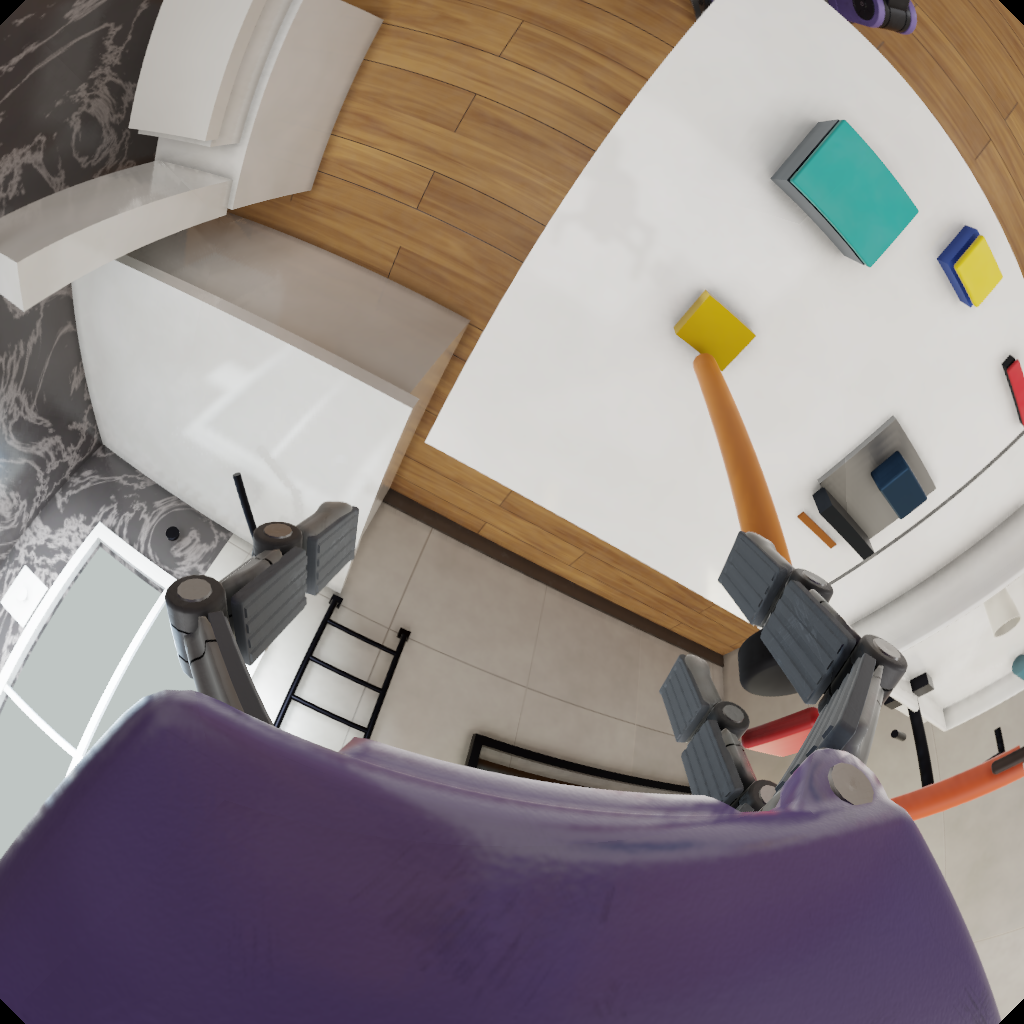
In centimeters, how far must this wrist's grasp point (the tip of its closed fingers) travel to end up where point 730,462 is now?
15.8

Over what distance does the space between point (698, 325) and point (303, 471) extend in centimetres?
101.2

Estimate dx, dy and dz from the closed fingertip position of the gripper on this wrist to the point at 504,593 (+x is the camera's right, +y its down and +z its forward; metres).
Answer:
(-0.040, 0.333, 1.697)

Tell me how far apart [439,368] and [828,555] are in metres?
1.083

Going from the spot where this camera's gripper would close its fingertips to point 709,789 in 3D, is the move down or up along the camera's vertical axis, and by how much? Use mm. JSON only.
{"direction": "down", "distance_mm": 61}

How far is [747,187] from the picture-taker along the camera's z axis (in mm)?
247

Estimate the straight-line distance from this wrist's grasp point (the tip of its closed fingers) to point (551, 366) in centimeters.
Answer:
32.5

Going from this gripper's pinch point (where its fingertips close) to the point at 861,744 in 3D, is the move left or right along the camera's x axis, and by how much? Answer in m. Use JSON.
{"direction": "right", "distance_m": 0.049}

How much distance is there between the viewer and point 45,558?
865 millimetres

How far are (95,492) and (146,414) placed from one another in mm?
505

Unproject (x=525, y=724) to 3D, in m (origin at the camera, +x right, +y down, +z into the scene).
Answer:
(0.053, 0.830, 1.523)

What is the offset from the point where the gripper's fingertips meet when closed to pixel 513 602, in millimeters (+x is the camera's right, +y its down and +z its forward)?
(-1, 373, 1693)

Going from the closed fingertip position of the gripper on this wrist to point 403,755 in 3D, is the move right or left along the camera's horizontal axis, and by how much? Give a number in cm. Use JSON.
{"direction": "left", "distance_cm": 1.8}

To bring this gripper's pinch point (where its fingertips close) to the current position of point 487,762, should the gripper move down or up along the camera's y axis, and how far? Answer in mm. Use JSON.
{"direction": "down", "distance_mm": 865}

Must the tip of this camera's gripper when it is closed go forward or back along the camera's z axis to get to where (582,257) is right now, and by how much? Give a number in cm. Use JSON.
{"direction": "forward", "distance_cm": 18.7}

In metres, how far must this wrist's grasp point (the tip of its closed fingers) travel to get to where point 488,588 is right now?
1.703

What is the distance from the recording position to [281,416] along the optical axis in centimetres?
91.5

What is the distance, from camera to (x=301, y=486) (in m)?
1.084

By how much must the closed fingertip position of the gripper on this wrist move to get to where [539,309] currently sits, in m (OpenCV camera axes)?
(0.019, -0.218, 0.232)

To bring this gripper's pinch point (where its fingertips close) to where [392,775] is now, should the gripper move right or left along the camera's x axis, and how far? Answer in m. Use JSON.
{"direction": "left", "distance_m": 0.017}
